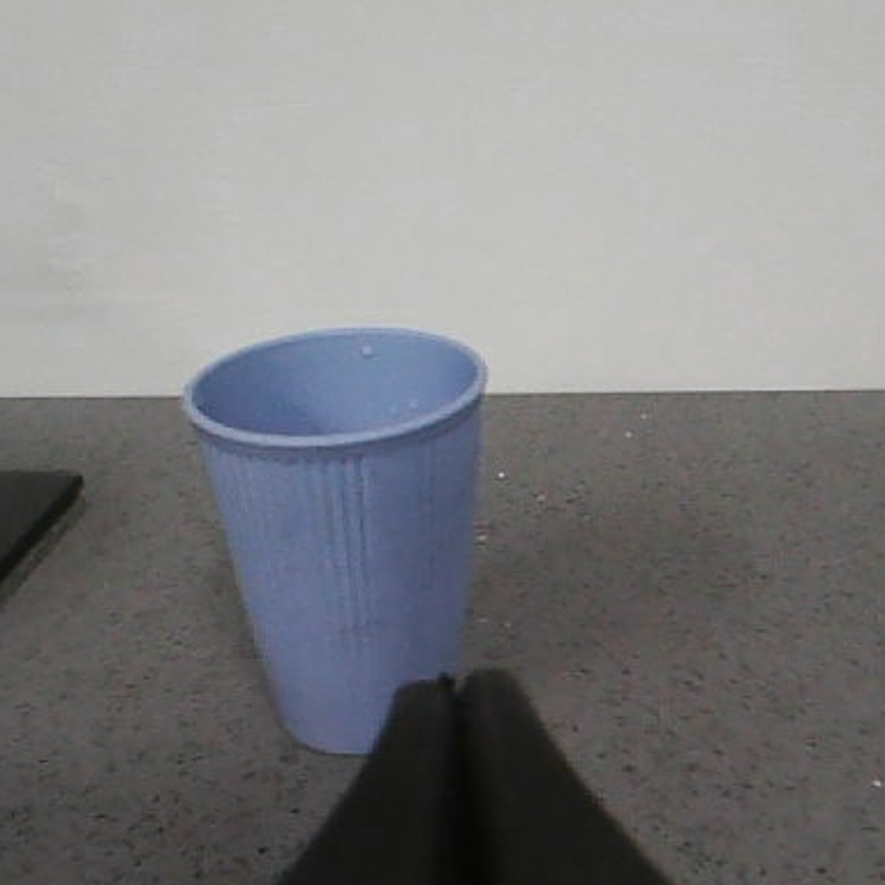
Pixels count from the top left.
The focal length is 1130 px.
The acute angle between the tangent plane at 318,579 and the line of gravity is 7°.
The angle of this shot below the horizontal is 25°.
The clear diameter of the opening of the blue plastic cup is 8 cm.
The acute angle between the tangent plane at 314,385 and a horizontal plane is 77°.
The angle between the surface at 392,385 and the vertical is 11°.
